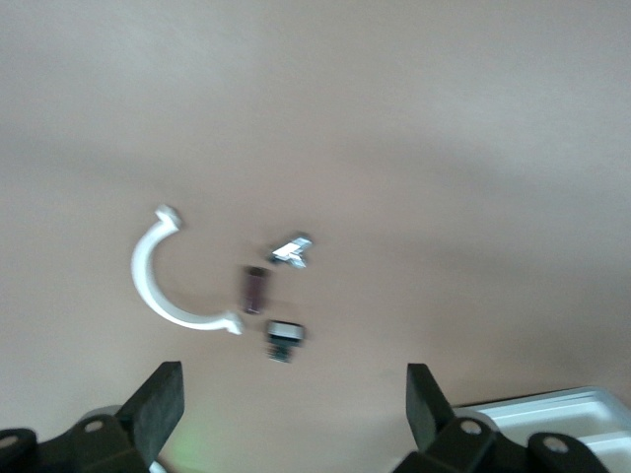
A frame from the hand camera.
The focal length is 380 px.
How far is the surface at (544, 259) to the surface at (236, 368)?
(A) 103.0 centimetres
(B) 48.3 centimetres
(B)
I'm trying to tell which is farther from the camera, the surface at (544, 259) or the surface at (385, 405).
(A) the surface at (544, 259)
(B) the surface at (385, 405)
(B)
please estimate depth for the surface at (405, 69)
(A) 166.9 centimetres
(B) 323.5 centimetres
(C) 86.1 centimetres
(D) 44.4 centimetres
(D)
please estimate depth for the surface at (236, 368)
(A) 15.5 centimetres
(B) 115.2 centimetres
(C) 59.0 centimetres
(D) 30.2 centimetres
(C)
